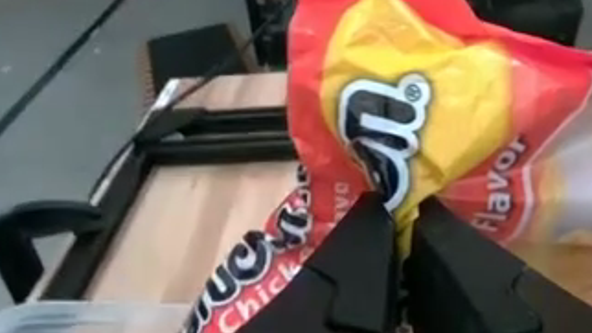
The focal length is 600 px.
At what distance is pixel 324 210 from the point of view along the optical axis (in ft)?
0.360

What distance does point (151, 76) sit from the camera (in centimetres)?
278.9

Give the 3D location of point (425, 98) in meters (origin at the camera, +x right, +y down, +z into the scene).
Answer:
(0.023, -0.012, 0.102)

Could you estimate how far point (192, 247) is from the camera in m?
0.502

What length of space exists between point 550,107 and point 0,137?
8.833 ft

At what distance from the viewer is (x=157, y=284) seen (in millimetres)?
472

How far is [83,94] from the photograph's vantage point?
8.925 ft

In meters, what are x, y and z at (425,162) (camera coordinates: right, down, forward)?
(0.022, -0.001, 0.099)

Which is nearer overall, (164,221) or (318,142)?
(318,142)

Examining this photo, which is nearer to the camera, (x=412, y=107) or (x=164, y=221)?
(x=412, y=107)

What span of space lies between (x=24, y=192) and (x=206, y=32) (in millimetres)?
1376

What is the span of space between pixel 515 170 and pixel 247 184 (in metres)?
0.457

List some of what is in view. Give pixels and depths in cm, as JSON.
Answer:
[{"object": "wrapper", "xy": [381, 190], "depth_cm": 9.9}, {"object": "orange-yellow Maruchan noodle packet", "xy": [486, 113], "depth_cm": 10.2}]

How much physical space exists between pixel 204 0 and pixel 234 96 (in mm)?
3016

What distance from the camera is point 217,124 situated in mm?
632

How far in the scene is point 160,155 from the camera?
603 mm

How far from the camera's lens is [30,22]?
141.44 inches

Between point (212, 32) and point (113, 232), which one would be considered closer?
point (113, 232)
